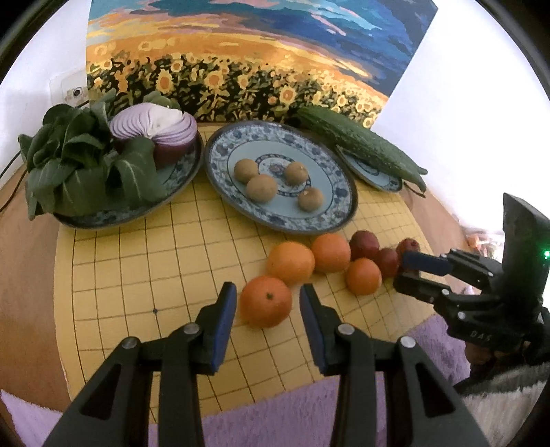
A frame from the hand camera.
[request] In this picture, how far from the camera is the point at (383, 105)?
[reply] Looking through the camera, the point at (383, 105) is about 12.3 inches away.
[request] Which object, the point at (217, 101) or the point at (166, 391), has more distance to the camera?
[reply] Comparing how far the point at (217, 101) and the point at (166, 391) are from the camera, the farther is the point at (217, 101).
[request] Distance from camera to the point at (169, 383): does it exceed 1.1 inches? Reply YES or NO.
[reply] YES.
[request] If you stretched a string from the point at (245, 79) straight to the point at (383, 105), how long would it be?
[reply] The Euclidean distance from the point at (245, 79) to the point at (383, 105) measures 11.1 inches.
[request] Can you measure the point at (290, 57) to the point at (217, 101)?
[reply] From the point at (290, 57) to the point at (217, 101) it is 4.6 inches.
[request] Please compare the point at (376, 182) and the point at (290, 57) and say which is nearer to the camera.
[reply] Between the point at (290, 57) and the point at (376, 182), the nearer to the camera turns out to be the point at (290, 57).
